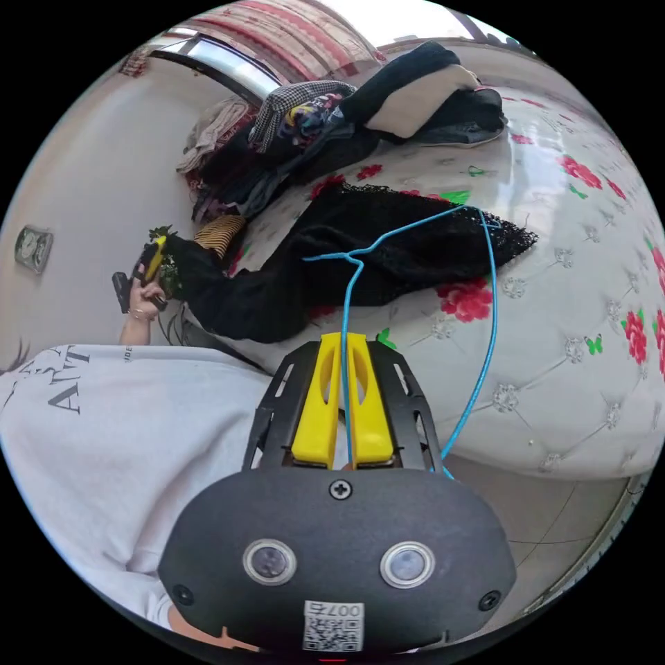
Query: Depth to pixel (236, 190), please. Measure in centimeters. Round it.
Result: 75 cm
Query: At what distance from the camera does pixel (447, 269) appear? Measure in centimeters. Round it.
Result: 27 cm
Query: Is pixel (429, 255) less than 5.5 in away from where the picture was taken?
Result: Nope
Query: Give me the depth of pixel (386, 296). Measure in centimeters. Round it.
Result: 32 cm
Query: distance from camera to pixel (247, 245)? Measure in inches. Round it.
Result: 33 in
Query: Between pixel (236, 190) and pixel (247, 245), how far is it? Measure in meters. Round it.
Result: 0.31 m
